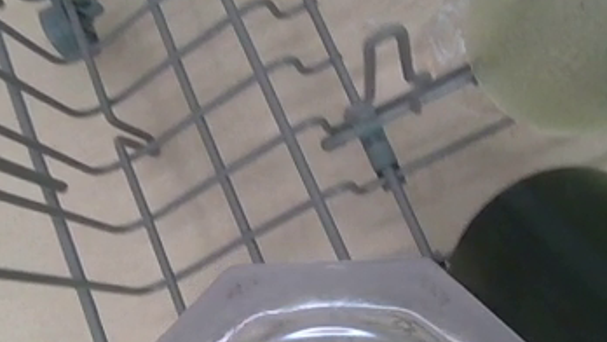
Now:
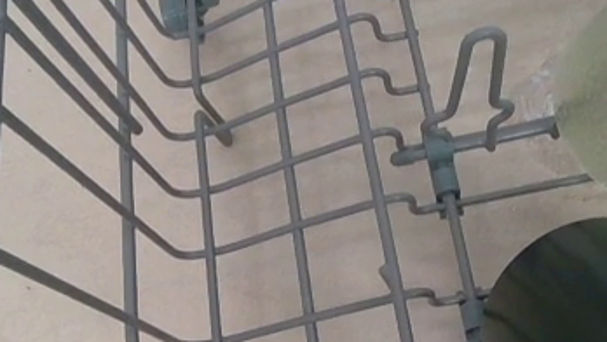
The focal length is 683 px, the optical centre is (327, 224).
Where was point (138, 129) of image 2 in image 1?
[62, 187]
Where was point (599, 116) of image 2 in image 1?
[513, 74]
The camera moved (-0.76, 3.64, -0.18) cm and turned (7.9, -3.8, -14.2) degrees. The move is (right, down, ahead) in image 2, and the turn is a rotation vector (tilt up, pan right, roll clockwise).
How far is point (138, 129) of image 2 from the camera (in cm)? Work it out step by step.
Match in image 1: (62, 187)
Lens distortion: small
Without the rotation = (62, 187) rotated by (-7.9, 3.8, 14.2) degrees = (119, 223)
Shift in y = 223 - 129 = 94 px
Pixels from centre = 223 - 224 = -1 px
Depth = (focal length × move down - pixels from centre × move ahead) / shift = (683 × 3.64 - (-1) × (-0.18)) / 94 = (2486.12 - 0.18) / 94 = 2485.94 / 94 = 26.4 cm
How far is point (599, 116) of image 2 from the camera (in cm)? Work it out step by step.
Match in image 1: (513, 74)
Lens distortion: small
Without the rotation = (513, 74) rotated by (-7.9, 3.8, 14.2) degrees = (579, 223)
Shift in y = 223 - 116 = 107 px
Pixels from centre = 223 - 224 = -1 px
Depth = (focal length × move down - pixels from centre × move ahead) / shift = (683 × 3.64 - (-1) × (-0.18)) / 107 = (2486.12 - 0.18) / 107 = 2485.94 / 107 = 23.2 cm
